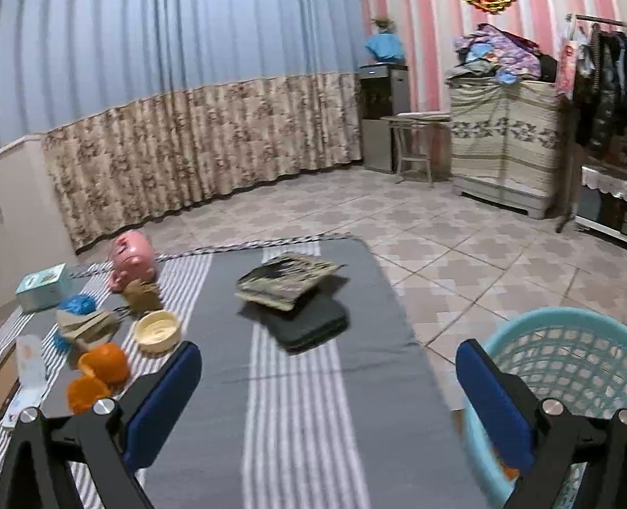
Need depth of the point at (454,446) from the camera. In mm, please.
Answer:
187 mm.
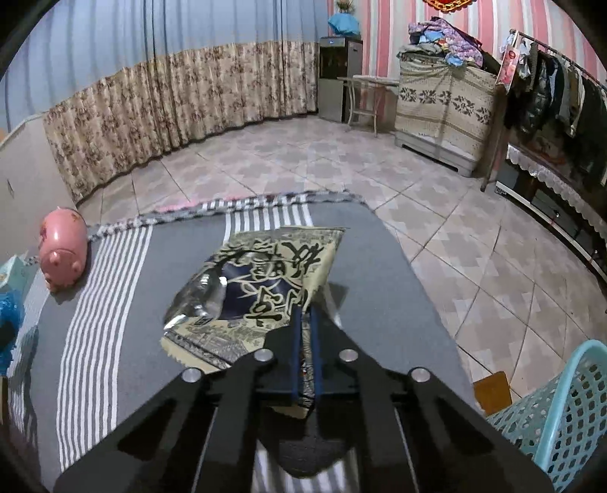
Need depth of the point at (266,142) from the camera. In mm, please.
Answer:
1787 mm.
